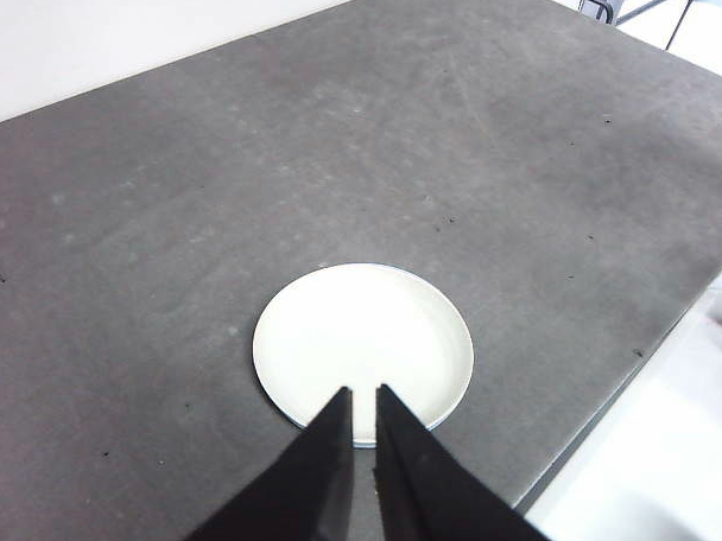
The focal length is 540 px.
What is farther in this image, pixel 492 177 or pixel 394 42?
pixel 394 42

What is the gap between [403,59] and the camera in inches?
34.97

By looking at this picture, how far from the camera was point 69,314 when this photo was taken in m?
0.539

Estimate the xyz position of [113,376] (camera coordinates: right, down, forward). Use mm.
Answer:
(-226, 97, 496)

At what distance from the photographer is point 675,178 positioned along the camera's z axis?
0.716m

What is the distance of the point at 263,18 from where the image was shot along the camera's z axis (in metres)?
0.926

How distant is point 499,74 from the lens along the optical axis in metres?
0.872

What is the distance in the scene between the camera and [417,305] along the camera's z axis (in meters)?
0.551

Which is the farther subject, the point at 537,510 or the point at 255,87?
the point at 255,87

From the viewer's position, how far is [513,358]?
0.525 meters

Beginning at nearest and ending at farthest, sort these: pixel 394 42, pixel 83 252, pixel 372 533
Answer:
pixel 372 533, pixel 83 252, pixel 394 42

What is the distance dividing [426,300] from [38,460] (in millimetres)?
371

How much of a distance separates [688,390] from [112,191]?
2.166 feet

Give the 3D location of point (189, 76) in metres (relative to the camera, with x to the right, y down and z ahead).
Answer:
(-0.261, -0.296, 0.828)

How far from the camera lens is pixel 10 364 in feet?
1.643

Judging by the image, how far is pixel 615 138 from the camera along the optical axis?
0.770 metres

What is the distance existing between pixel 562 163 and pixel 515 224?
149 mm

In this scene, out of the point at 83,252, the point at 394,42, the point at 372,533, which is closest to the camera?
the point at 372,533

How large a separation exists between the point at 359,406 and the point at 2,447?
299 mm

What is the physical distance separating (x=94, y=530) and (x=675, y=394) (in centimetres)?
51.3

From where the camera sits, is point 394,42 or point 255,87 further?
point 394,42

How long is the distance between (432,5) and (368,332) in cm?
75.6

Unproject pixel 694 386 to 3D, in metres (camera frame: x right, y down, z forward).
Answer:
(0.317, 0.110, 0.512)
